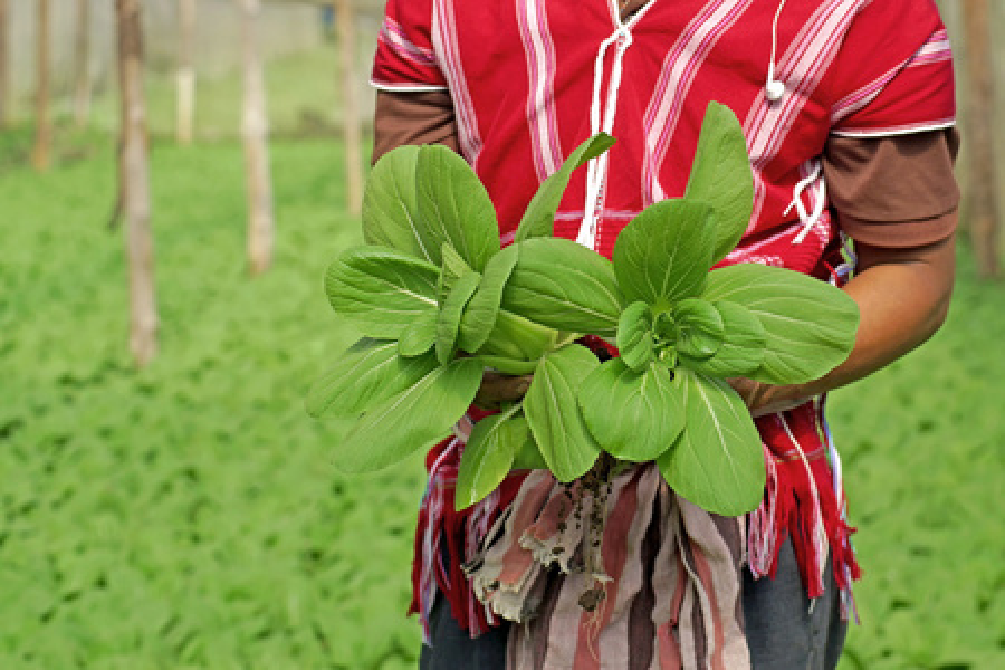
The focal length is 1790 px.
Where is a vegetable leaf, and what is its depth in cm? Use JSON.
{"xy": [722, 177], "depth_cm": 144.9}
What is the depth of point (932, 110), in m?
1.58
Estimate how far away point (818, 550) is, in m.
1.70
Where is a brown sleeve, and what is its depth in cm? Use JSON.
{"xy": [894, 188], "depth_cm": 160.2}
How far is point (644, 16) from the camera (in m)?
1.63
